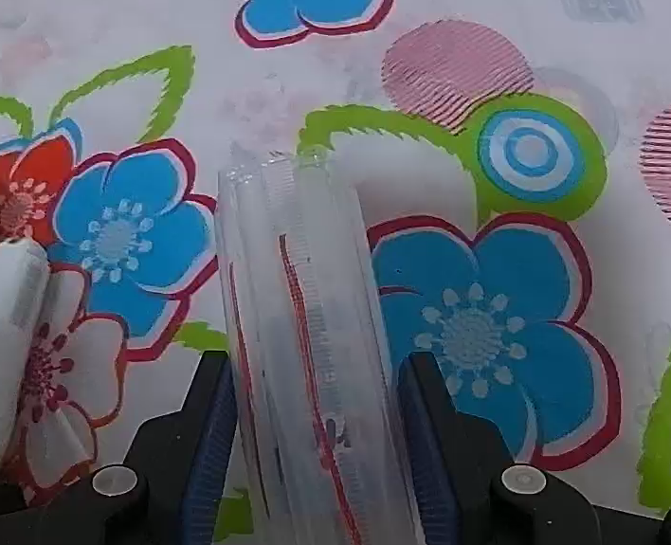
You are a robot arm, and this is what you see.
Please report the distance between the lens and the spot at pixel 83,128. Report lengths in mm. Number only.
204
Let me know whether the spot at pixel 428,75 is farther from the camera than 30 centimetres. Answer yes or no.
no
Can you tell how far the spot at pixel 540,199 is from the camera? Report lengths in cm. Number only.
16.5
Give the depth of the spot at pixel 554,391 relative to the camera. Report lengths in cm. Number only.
14.0
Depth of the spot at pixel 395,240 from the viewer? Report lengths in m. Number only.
0.165
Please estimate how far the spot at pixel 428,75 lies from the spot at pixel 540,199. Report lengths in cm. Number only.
6.2
